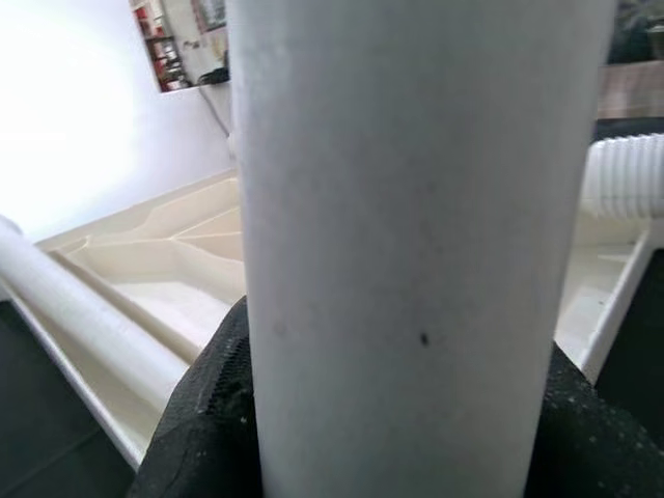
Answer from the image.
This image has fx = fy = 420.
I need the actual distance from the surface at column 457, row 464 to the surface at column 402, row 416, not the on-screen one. 1.0 centimetres.
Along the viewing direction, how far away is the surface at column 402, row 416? 5.3 centimetres.
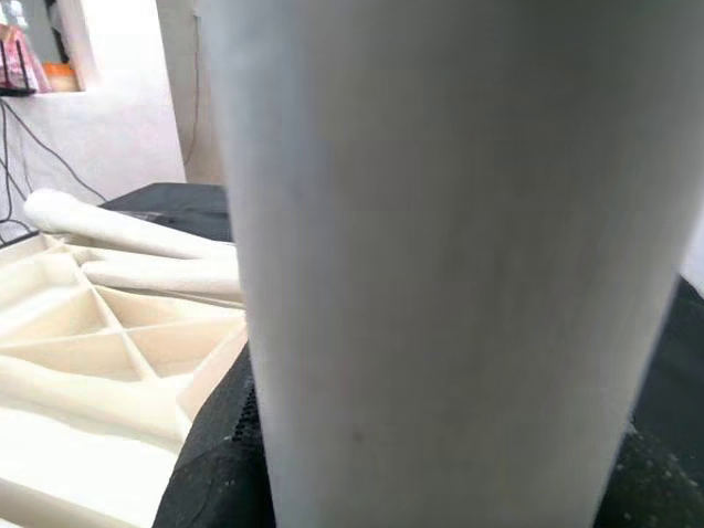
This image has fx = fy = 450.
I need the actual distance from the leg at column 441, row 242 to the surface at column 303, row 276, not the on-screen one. 1.8 centimetres.
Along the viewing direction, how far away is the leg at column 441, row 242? 5.2 centimetres.
